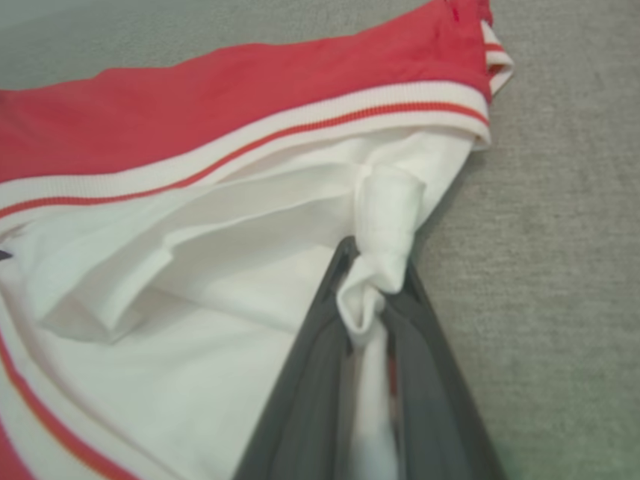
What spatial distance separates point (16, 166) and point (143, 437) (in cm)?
9.5

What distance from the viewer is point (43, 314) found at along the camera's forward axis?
0.314ft

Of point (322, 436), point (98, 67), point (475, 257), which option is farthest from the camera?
point (98, 67)

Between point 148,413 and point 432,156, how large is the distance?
0.092 m

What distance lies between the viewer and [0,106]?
0.152m

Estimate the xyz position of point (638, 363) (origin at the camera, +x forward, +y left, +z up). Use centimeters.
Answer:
(6.9, -6.8, -2.7)

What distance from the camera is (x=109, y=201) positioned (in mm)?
119

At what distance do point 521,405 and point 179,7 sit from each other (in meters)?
0.272

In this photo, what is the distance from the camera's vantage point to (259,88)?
0.420 ft

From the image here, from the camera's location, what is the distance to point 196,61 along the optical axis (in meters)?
0.148

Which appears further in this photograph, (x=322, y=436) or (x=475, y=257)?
(x=475, y=257)

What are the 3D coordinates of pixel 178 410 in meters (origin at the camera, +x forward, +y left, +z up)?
(0.090, 0.032, -0.039)

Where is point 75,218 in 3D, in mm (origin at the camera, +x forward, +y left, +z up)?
(110, 66, 6)

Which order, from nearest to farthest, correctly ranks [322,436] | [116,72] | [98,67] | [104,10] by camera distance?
[322,436] < [116,72] < [98,67] < [104,10]

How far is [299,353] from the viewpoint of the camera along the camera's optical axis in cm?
7.1

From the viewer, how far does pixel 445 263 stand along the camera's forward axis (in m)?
0.092

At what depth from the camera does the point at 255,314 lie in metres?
0.093

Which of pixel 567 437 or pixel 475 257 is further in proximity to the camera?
pixel 475 257

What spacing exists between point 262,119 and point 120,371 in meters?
0.078

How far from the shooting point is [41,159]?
129 mm

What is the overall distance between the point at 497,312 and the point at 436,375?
0.032m

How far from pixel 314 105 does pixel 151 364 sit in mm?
81
